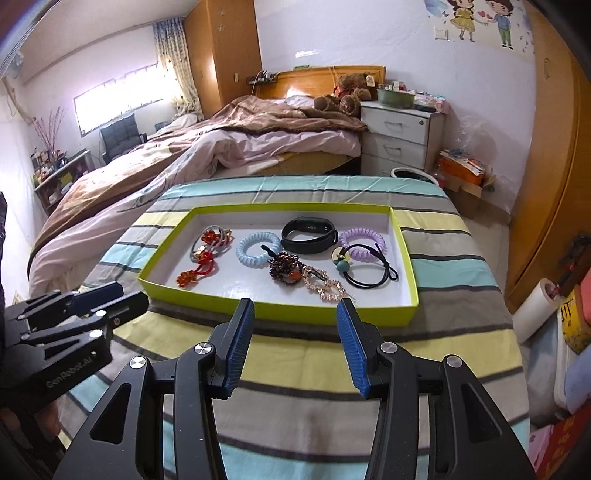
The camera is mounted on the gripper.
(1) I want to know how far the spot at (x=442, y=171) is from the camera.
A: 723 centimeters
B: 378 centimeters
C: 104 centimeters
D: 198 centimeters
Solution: C: 104 centimeters
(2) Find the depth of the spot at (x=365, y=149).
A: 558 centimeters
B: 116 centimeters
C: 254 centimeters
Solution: B: 116 centimeters
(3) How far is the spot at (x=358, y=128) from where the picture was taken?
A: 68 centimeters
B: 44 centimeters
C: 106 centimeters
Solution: C: 106 centimeters
